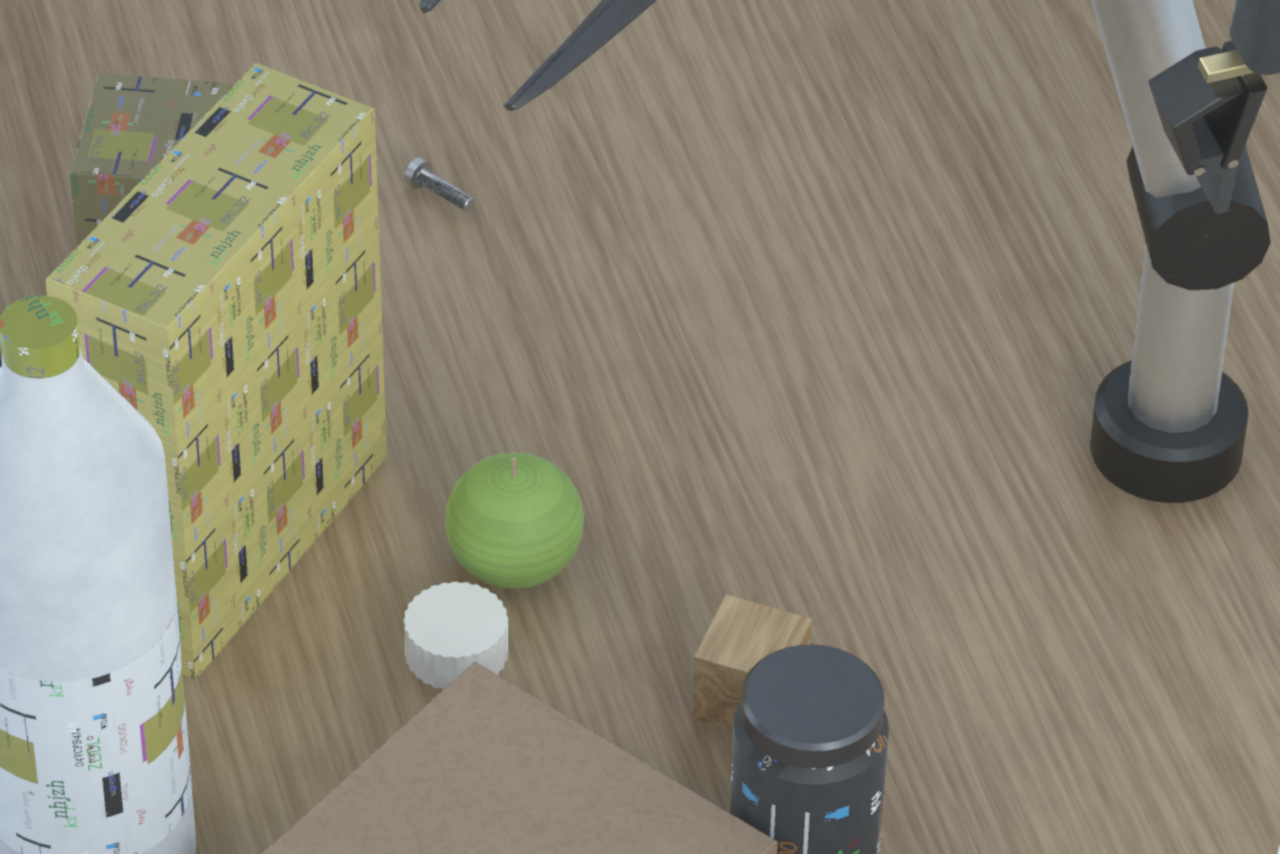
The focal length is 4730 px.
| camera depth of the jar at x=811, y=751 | 195 centimeters |
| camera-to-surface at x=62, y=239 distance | 231 centimeters |
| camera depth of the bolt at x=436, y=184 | 232 centimeters |
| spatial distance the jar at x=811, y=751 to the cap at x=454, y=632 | 22 centimeters |
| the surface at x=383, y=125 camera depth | 237 centimeters |
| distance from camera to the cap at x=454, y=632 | 210 centimeters |
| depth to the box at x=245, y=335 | 202 centimeters |
